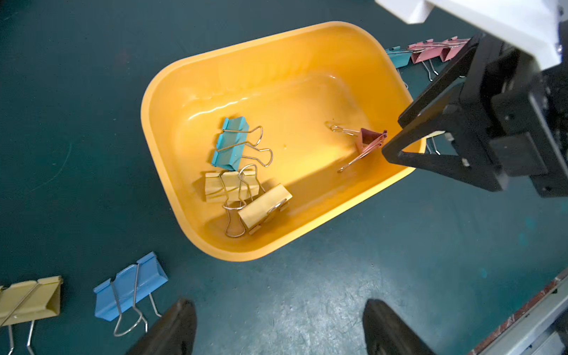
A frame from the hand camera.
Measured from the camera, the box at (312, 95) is 0.29 m away.
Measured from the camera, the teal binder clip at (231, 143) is 0.24 m away.
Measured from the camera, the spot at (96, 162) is 0.22 m away.
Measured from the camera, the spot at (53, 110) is 0.22 m away.
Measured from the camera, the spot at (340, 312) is 0.24 m away.
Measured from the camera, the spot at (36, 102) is 0.22 m away.
